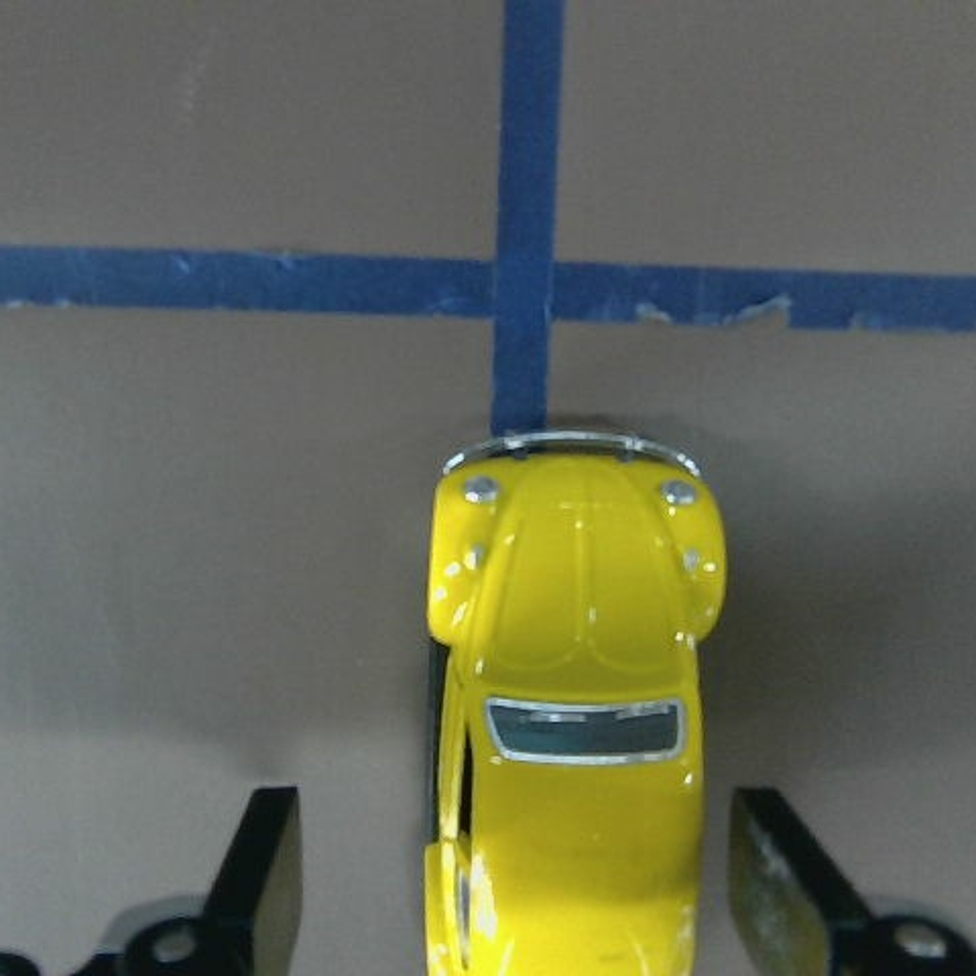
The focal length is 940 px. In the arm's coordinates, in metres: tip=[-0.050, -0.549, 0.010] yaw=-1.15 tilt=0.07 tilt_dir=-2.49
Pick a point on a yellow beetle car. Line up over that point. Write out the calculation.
Yellow beetle car: pixel (582, 672)
Where the gripper would land: (511, 829)
Gap right in the picture: about 0.010 m
Gap up in the picture: about 0.032 m
Picture right, in the arm's axes = (cos(yaw), sin(yaw)) = (cos(-1.15), sin(-1.15)) = (0.408, -0.913)
Picture up, in the arm's axes = (-sin(yaw), cos(yaw)) = (0.913, 0.408)
Move = gap right * picture right + gap up * picture up = 0.010 * (0.408, -0.913) + 0.032 * (0.913, 0.408) = (0.033, 0.004) m
New position = tip + move = (-0.050, -0.549) + (0.033, 0.004) = (-0.017, -0.545) m
Length of the move = sqrt(0.033^2 + 0.004^2) = 0.033 m
Lined up before moving (within 0.02 m)? 0.033 >= 0.02, so no
